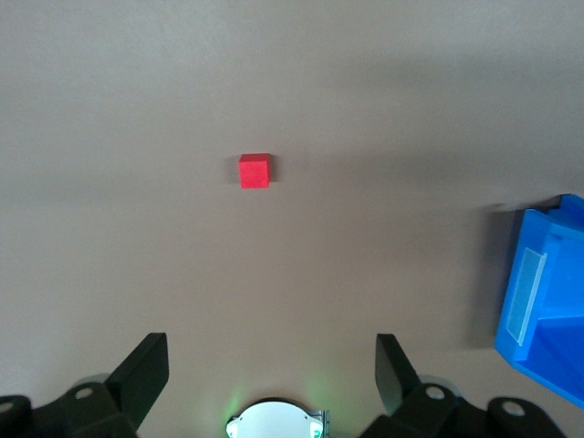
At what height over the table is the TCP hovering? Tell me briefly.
The fingertips are 32.8 centimeters off the table.
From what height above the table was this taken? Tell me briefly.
The lens's height over the table is 44.9 centimeters.
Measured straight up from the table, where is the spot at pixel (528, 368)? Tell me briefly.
Measured up from the table, the spot at pixel (528, 368) is at 8.3 centimeters.
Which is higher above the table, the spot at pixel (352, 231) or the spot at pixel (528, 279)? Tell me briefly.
The one that's higher is the spot at pixel (528, 279).
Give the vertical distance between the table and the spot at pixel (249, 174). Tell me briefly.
The spot at pixel (249, 174) is 3.2 centimeters above the table.
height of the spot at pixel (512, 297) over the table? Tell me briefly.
The spot at pixel (512, 297) is 4.0 centimeters above the table.
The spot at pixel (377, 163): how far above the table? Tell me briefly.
Measured up from the table, the spot at pixel (377, 163) is at 0.0 centimeters.
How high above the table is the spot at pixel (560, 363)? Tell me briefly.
Measured up from the table, the spot at pixel (560, 363) is at 7.9 centimeters.
